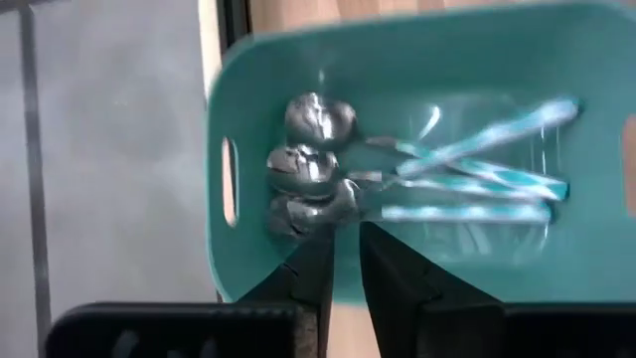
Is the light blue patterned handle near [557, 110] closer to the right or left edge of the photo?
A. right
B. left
A
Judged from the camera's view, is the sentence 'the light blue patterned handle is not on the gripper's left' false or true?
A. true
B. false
A
